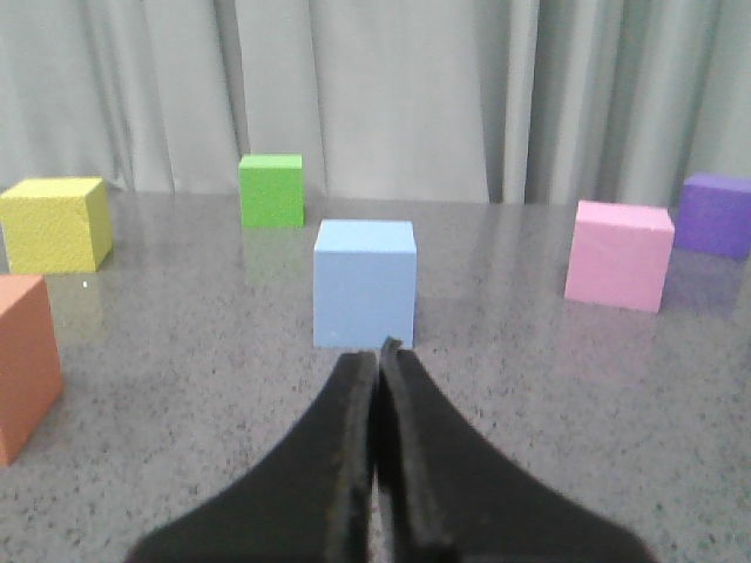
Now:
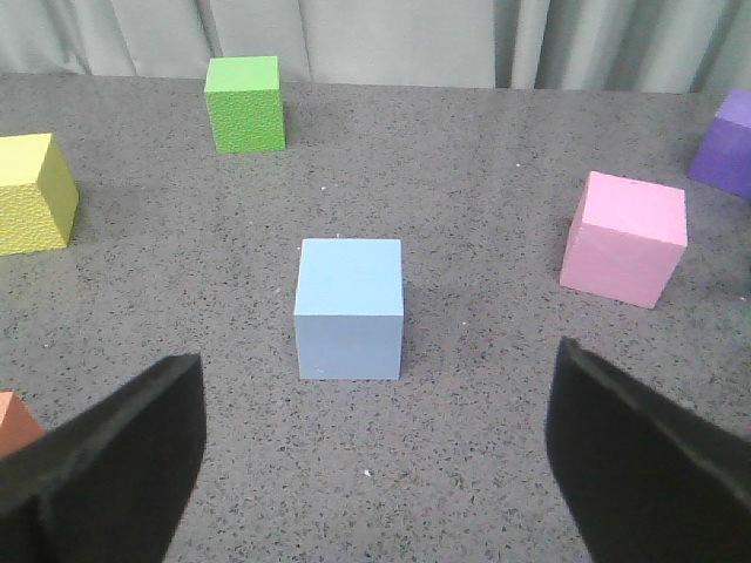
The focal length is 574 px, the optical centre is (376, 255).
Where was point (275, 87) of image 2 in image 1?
[298, 168]
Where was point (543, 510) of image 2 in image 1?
[571, 433]
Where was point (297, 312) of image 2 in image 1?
[317, 249]
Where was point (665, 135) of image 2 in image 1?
hidden
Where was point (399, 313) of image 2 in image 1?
[413, 251]
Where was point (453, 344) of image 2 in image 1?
[465, 330]
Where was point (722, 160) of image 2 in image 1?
[700, 223]
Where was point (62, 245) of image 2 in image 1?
[92, 269]
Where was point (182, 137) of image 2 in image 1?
[211, 220]
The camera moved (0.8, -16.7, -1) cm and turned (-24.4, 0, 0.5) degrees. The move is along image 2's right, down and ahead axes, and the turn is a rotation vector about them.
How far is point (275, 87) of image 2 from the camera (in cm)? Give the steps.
Match in image 1: (298, 168)
Lens distortion: small
With the camera's turn undone = (298, 168) rotated by (24.4, 0, -0.5) degrees = (282, -117)
Shift in y = -117 - 87 = -204 px
Pixels from centre = -117 - 255 = -372 px
Depth = (focal length × move down - pixels from centre × move ahead) / shift = (574 × (-16.7) - (-372) × (-1)) / (-204) = (-9585.8 - 372) / (-204) = -9957.8 / (-204) = 48.8 cm
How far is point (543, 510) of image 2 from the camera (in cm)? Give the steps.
Match in image 1: (571, 433)
Lens distortion: small
With the camera's turn undone = (571, 433) rotated by (24.4, 0, -0.5) degrees = (564, 181)
Shift in y = 181 - 510 = -329 px
Pixels from centre = 181 - 255 = -74 px
Depth = (focal length × move down - pixels from centre × move ahead) / shift = (574 × (-16.7) - (-74) × (-1)) / (-329) = (-9585.8 - 74) / (-329) = -9659.8 / (-329) = 29.4 cm
